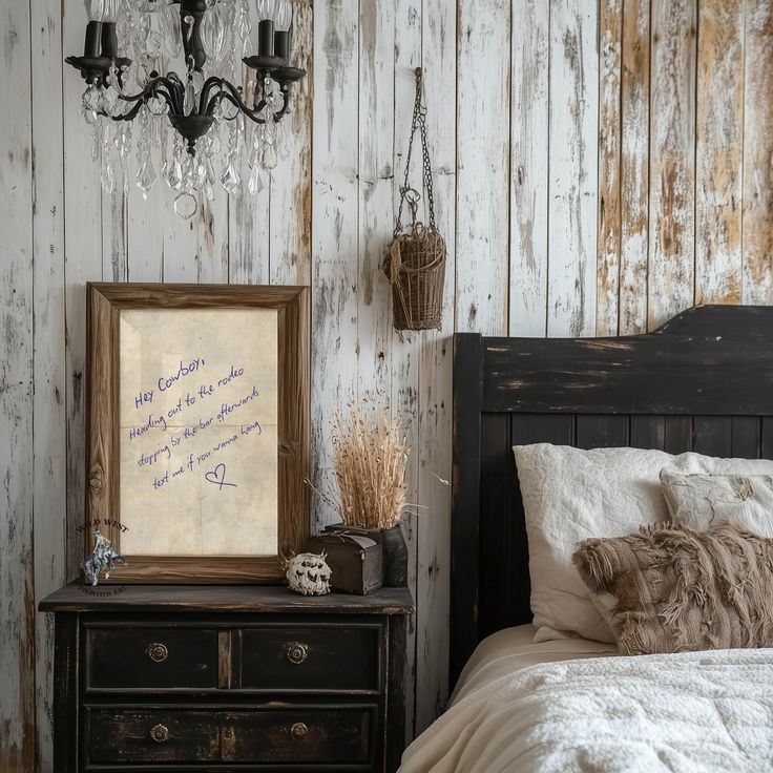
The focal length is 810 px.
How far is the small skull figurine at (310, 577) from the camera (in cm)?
219.1
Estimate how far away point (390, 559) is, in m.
2.29
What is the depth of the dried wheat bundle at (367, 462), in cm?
232.0
